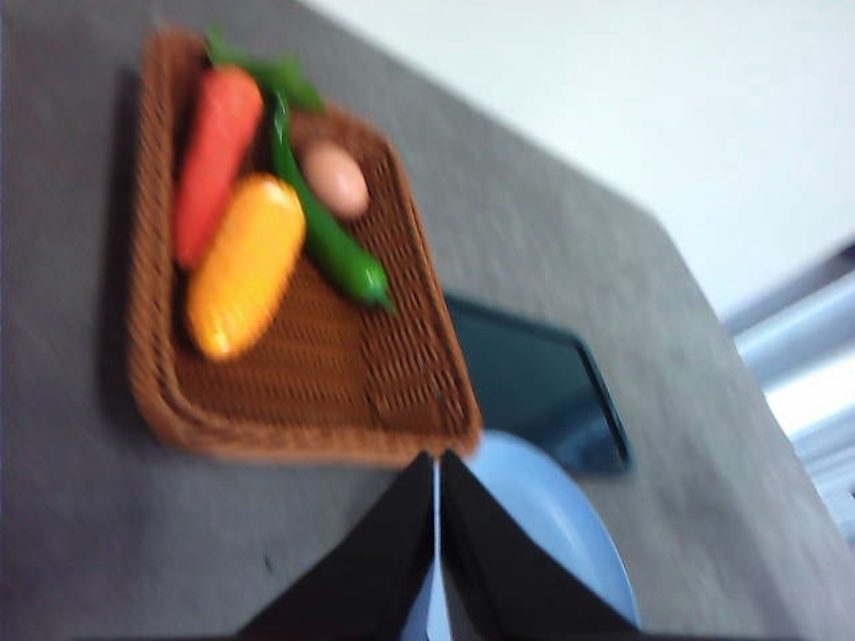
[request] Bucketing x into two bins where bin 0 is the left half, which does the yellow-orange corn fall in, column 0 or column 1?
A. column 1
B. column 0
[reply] B.
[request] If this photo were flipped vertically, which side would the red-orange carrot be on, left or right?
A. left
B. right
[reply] A.
